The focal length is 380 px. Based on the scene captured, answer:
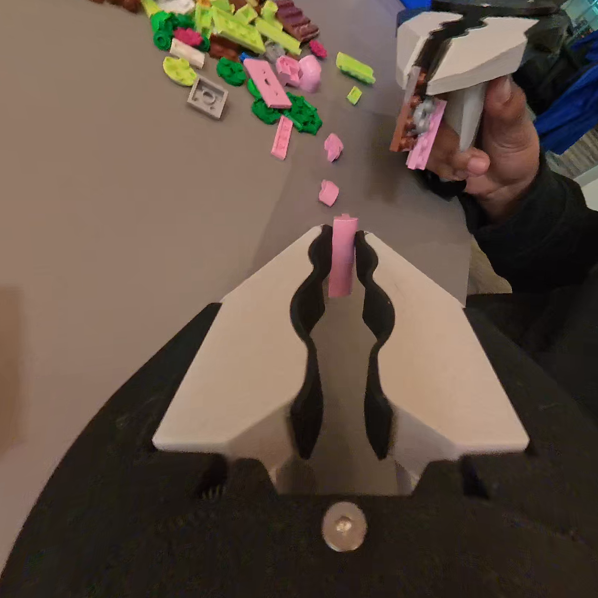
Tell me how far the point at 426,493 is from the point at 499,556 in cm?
1.2

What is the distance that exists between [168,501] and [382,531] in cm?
3.2

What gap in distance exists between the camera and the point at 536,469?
58 mm

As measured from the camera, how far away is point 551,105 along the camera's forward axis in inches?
65.37

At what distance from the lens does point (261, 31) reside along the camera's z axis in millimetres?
228

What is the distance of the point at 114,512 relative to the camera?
0.204ft

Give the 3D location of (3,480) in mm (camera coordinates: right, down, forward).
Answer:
(-72, 45, 112)

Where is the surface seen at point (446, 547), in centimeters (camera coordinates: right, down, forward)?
(1.9, 3.1, 4.9)

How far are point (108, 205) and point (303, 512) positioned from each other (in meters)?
0.136

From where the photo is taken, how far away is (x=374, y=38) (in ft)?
1.095

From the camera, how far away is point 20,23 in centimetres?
16.0

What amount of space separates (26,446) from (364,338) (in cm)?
13.0

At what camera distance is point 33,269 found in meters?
0.132

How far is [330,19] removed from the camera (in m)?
0.301

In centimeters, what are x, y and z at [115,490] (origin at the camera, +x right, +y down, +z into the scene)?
(-2.7, 2.8, 6.5)

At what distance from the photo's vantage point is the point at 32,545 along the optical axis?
6.0 centimetres
